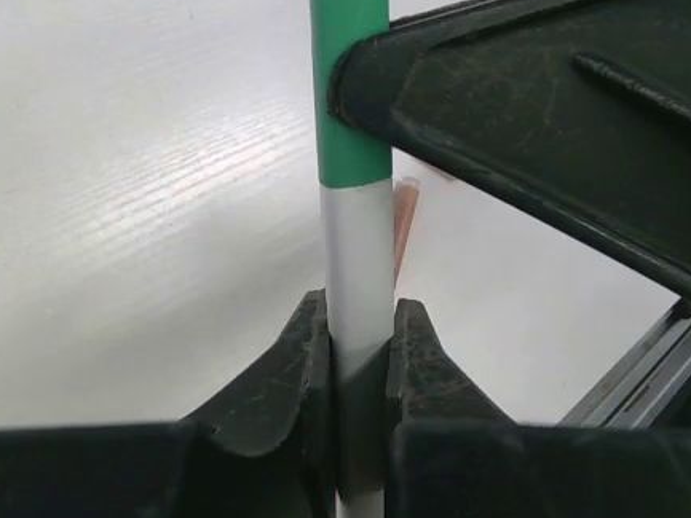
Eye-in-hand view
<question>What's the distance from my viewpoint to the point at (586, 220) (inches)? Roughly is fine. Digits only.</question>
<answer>4</answer>
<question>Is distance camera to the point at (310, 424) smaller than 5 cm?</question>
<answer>nope</answer>
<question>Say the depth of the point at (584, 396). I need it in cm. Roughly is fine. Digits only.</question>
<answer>38</answer>
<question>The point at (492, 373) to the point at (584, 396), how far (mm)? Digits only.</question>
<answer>77</answer>
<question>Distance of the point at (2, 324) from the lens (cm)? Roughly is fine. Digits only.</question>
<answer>24</answer>
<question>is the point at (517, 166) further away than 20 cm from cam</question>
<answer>nope</answer>
